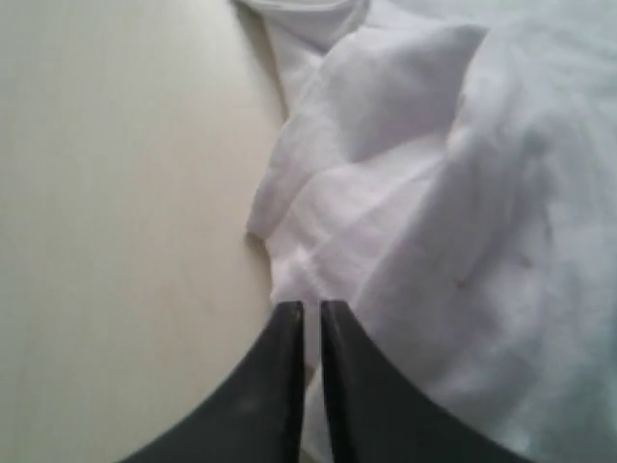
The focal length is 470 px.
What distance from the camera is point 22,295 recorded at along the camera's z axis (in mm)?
174

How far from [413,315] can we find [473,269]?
0.022 m

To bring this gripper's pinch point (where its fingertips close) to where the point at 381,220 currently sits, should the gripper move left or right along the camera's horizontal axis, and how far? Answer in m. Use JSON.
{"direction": "right", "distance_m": 0.022}

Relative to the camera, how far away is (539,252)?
13.4 centimetres

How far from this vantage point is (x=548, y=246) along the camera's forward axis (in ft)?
0.438

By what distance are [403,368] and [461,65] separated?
9.9cm

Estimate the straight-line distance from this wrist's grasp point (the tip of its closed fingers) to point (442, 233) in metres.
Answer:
0.049

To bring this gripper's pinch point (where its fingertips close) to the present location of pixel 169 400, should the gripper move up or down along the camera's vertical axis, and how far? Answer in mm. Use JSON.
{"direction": "down", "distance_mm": 31}

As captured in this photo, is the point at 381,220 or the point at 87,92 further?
the point at 87,92

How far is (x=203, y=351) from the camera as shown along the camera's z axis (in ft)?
0.560

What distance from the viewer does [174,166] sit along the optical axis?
7.96 inches

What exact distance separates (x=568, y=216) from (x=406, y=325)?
0.055m

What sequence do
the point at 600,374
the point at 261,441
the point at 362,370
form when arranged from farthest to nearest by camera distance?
1. the point at 600,374
2. the point at 362,370
3. the point at 261,441

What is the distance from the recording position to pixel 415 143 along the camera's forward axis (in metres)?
0.160

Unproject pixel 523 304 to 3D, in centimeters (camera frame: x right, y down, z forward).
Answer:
(6.0, 2.6, 13.3)

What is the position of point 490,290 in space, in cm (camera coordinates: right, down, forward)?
(5.3, 2.3, 13.7)

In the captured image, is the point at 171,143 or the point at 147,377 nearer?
the point at 147,377

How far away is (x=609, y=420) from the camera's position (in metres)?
0.122

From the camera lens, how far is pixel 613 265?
4.87 inches

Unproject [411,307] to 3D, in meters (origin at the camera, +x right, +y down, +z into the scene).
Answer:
(0.031, 0.029, 0.141)

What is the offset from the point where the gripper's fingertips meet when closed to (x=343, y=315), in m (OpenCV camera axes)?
(0.007, -0.008, -0.014)

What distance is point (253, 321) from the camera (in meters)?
0.178

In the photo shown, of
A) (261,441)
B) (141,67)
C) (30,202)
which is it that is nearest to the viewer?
(261,441)

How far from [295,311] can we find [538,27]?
22.7 cm

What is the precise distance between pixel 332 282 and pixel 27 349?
4.23 inches

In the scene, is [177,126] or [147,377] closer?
[147,377]

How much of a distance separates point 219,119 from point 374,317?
120mm
